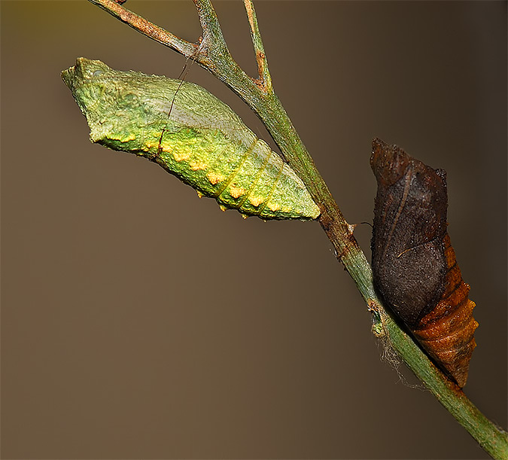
| distance camera to the dark brown shell | 9.2 cm. |
| width of the dark brown shell | 0.9 cm. |
| the green chrysalis at <188, 138> measured width | 1.0 cm. |
| the dark brown shell overall length | 2.8 cm. |
